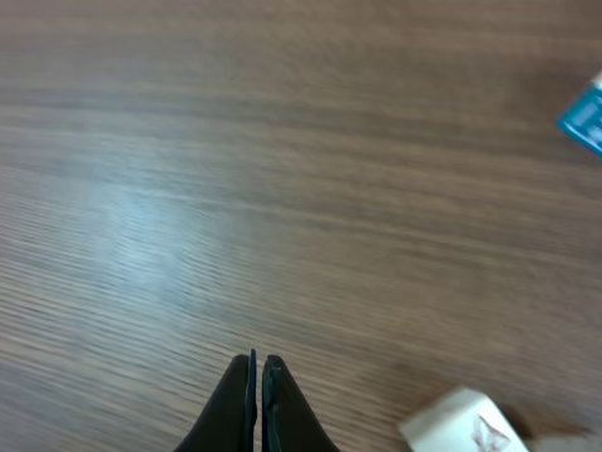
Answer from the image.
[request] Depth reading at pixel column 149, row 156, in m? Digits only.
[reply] 0.21
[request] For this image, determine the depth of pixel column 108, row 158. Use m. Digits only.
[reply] 0.21
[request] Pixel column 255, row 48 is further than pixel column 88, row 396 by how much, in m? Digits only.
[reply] 0.04
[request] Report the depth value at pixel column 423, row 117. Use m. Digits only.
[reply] 0.20
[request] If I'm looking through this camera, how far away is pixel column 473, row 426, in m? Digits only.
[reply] 0.13
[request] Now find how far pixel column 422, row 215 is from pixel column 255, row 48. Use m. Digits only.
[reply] 0.13
